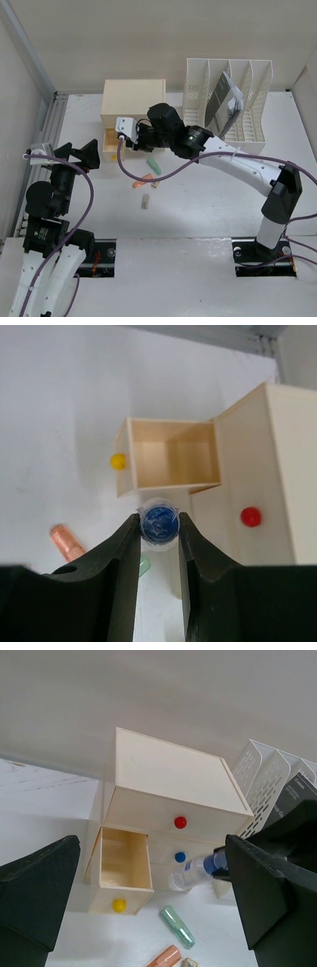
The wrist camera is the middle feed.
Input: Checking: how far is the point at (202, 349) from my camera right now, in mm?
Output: I'd say 518 mm.
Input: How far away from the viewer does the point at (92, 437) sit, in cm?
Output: It's about 40.2 cm away.
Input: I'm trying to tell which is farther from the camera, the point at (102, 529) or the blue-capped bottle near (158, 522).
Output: The point at (102, 529) lies farther out.
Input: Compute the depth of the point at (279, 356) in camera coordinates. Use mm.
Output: 621 mm or so.
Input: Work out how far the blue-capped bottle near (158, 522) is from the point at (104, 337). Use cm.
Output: 41.9 cm or so.
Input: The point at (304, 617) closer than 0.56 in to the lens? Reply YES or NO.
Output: NO
